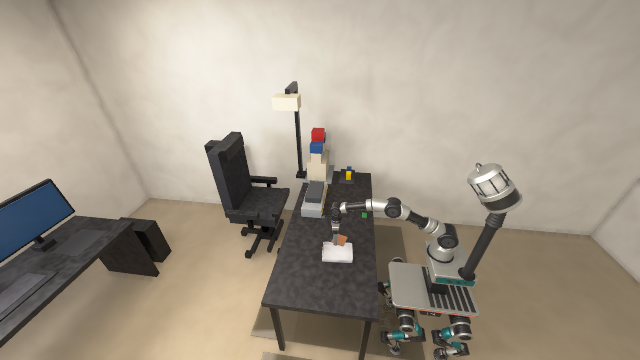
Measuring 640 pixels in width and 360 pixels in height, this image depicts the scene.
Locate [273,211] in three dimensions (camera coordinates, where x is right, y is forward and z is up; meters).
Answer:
(-0.458, 2.395, -0.310)

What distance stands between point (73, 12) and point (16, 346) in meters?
2.986

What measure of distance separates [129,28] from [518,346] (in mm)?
4420

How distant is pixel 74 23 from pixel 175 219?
7.462ft

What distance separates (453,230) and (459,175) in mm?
1538

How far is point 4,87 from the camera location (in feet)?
6.727

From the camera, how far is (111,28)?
2.359m

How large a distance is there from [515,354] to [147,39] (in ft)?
13.887

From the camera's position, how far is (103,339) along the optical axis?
2027mm

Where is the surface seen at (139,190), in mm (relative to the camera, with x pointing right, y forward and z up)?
(-2547, 3433, -148)

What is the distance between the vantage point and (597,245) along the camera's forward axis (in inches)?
109.01

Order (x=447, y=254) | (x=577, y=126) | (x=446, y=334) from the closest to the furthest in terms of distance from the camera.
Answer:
1. (x=447, y=254)
2. (x=446, y=334)
3. (x=577, y=126)

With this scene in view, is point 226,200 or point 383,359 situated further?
point 226,200

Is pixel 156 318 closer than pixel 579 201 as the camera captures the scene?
Yes

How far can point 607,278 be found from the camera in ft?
7.957

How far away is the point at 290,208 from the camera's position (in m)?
3.337

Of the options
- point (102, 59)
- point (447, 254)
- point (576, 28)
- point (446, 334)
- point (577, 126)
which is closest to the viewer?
point (447, 254)

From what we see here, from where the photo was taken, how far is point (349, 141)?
8.735ft

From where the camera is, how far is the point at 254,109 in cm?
261.3

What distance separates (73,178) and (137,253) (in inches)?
46.91

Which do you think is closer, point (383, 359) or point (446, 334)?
point (446, 334)

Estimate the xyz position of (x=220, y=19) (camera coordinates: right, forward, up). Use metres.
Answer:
(-0.893, 2.183, 1.440)

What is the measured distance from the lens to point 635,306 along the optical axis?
2.192 meters
